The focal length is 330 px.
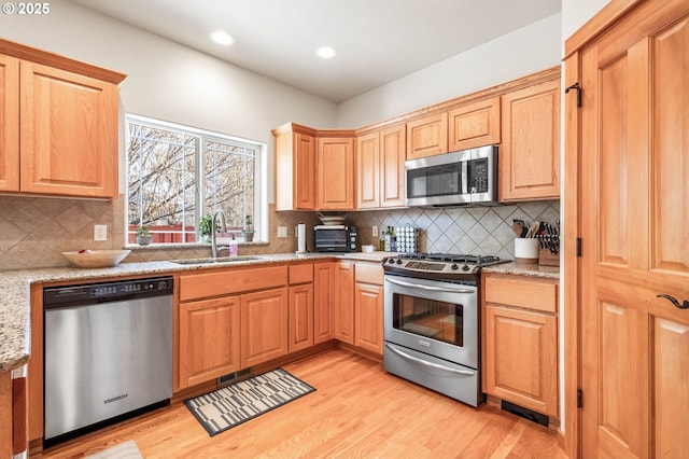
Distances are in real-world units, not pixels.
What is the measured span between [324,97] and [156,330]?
3.16 m

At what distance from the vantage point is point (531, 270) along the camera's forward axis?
2031 millimetres

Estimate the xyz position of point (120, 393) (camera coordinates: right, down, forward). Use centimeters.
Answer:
(-136, 99, 199)

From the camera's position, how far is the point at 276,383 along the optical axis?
254 cm

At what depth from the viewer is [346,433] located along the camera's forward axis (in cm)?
192

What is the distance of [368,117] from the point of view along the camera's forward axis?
3.91 metres

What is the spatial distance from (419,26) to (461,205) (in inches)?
58.7

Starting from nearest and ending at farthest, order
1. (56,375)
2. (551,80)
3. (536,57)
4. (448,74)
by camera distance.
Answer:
(56,375) → (551,80) → (536,57) → (448,74)

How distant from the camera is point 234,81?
323 centimetres

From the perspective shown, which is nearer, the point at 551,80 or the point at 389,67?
the point at 551,80

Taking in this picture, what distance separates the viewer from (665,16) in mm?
1226

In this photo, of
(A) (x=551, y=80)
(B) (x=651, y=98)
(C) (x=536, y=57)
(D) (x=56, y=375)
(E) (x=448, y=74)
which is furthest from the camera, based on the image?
(E) (x=448, y=74)

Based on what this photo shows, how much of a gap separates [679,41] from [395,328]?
226 cm

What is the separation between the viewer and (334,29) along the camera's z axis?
8.78ft

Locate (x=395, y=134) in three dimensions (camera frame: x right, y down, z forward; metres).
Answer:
(0.49, -0.91, 3.15)

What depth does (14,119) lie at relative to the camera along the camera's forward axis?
1877 millimetres

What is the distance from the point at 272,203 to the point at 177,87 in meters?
1.35

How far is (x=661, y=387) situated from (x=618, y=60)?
137cm

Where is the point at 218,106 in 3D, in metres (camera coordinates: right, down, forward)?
(-1.20, -1.17, 3.12)

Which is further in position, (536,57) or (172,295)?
(536,57)

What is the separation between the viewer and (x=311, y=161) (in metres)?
3.51

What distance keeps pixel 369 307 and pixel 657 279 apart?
200 centimetres

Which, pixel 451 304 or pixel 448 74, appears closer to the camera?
pixel 451 304
